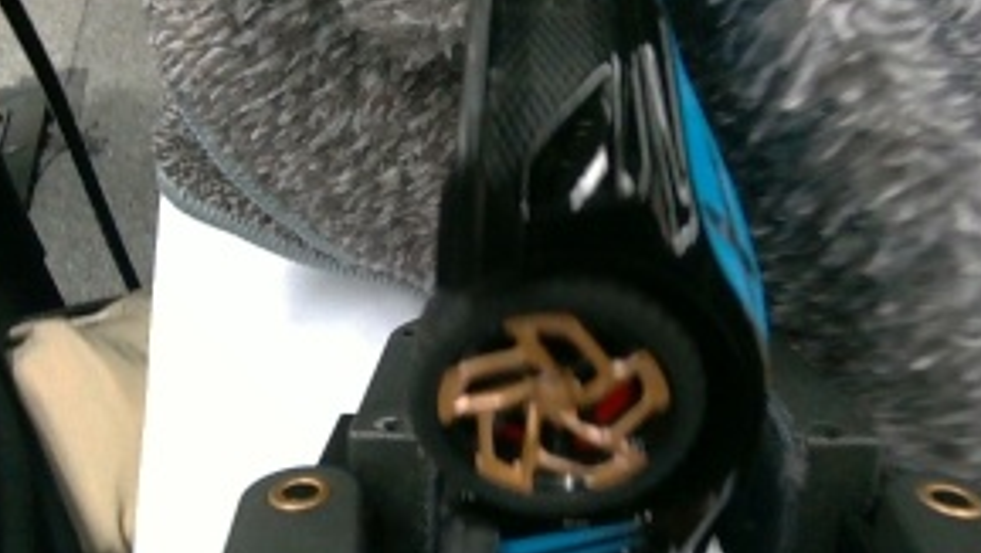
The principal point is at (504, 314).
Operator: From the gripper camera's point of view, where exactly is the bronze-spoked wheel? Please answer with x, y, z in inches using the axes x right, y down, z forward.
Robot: (0.2, 0.2, 2.7)
